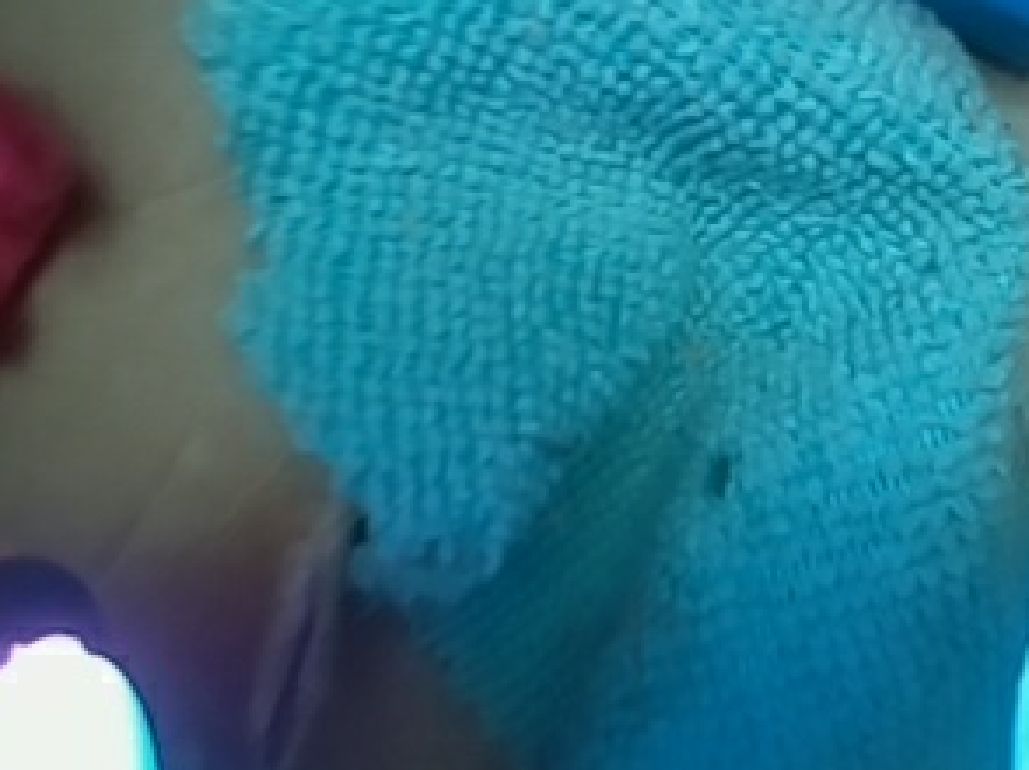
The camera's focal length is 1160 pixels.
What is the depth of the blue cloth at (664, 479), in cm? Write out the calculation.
True size ≈ 5.3 cm
Endpoints: (341, 492), (1013, 466)
Size in pixels = sqrt((1013 - 341)^2 + (492 - 466)^2) = 673 px
Distance from the camera = focal length * true size / size in pixels = 1160 * 5.3 / 673 = 9.1 cm
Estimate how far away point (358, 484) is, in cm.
8.3
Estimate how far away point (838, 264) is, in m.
0.101
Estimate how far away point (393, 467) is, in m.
0.083
